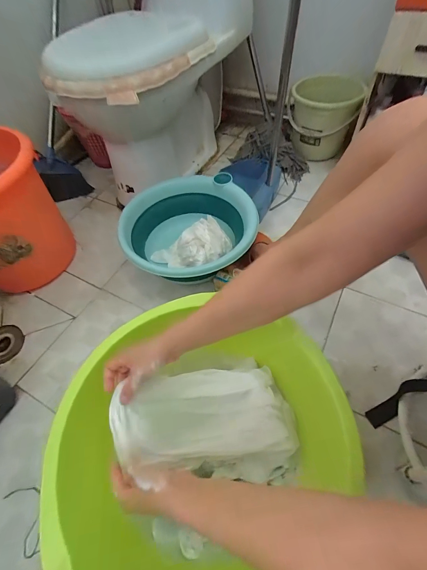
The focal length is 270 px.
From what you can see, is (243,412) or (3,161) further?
(3,161)

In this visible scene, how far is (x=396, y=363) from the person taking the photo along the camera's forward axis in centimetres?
58.6

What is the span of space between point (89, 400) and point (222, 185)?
2.084ft

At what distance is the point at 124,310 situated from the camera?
0.734 metres

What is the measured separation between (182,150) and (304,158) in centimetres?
45.3

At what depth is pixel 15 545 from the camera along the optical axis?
0.461m

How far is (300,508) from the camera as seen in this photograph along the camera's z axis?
0.797ft

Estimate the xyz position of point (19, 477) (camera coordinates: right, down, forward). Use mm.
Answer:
(-374, 371, 516)

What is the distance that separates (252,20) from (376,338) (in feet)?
3.435

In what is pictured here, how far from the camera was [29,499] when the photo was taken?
497mm

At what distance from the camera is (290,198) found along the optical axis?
93.1 cm

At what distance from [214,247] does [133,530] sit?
1.929ft

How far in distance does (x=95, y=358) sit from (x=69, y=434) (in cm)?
19.4

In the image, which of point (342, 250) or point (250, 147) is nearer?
point (342, 250)

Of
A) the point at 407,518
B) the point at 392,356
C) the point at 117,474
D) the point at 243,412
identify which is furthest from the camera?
the point at 392,356

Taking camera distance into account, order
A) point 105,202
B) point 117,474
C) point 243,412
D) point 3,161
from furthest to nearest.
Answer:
1. point 105,202
2. point 3,161
3. point 243,412
4. point 117,474

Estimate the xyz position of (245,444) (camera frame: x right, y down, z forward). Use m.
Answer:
(0.052, 0.264, 0.443)

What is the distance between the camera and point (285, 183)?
3.257 feet

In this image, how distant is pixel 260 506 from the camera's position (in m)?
0.260

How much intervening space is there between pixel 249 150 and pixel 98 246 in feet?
2.201

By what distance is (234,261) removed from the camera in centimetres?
62.3

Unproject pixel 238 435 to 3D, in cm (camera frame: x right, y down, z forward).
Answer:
(4.2, 25.3, 45.0)

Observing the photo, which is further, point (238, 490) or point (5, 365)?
point (5, 365)
